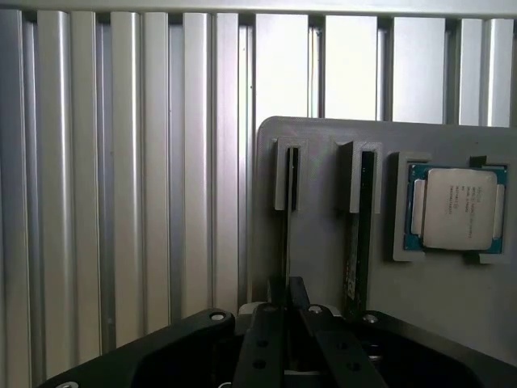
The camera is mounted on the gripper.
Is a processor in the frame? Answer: yes
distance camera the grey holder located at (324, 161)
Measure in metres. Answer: 0.174 meters
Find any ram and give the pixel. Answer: (286, 235)
